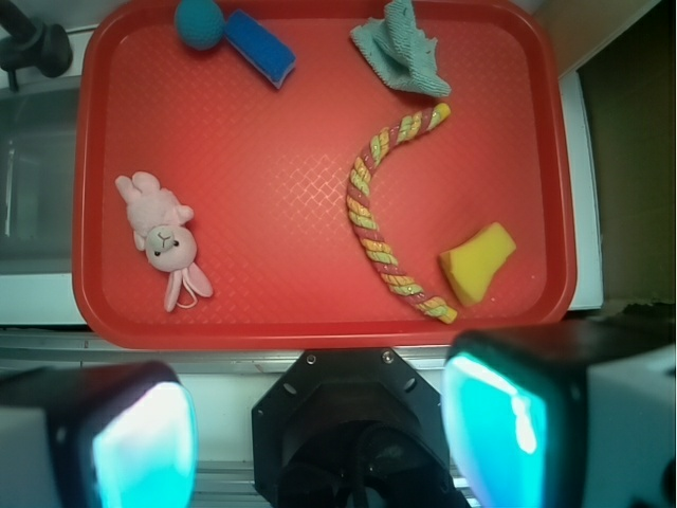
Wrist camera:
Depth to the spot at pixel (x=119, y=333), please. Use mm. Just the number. 261
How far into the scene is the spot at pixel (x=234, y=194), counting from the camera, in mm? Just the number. 282
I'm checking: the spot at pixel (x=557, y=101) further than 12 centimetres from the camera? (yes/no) yes
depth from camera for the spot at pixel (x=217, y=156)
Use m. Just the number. 0.283
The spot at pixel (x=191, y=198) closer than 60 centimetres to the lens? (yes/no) yes
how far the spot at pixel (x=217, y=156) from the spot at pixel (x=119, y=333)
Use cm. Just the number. 15.9
